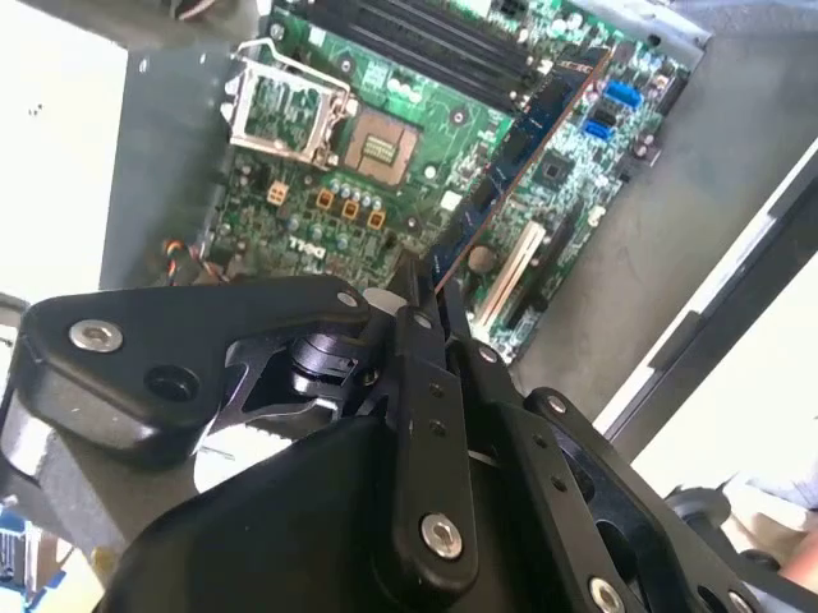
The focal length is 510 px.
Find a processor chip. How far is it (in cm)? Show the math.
Position in the image: (385, 141)
Edge pixels: (368, 177), (392, 118)
Apparent size = √((392 - 368)² + (177 - 118)²) = 64 px
True size ≈ 4.0 cm
Distance = focal length × true size / apparent size = 510 × 4.0 / 64 = 31.9 cm
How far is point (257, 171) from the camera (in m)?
0.33
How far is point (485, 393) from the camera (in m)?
0.11
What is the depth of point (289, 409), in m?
0.10
